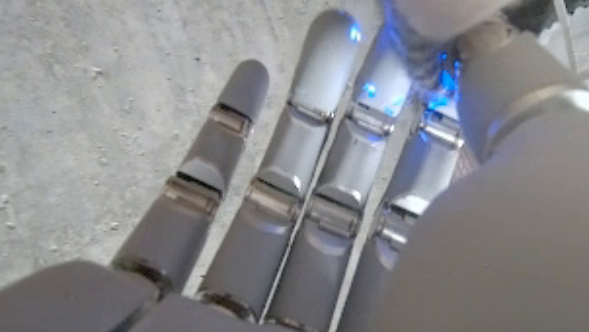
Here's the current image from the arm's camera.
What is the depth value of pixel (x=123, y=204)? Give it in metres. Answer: Roughly 0.457 metres from the viewpoint.
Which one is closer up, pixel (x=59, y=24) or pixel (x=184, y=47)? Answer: Should be pixel (x=59, y=24).
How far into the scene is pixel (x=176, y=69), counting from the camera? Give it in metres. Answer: Around 0.511 metres.
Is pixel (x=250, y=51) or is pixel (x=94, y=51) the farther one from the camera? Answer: That's pixel (x=250, y=51).
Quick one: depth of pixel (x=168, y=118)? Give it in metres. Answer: Depth: 0.497 metres.
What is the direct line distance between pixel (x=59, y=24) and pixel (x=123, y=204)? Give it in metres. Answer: Roughly 0.166 metres in a straight line.
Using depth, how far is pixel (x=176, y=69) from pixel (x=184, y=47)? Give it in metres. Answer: Roughly 0.027 metres.
